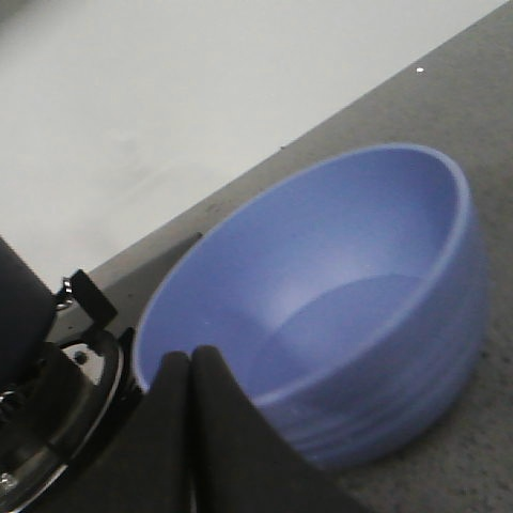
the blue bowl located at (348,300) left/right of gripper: Right.
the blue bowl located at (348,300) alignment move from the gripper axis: Right: 0.082 m and down: 0.051 m.
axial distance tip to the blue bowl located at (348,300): 0.144 m.
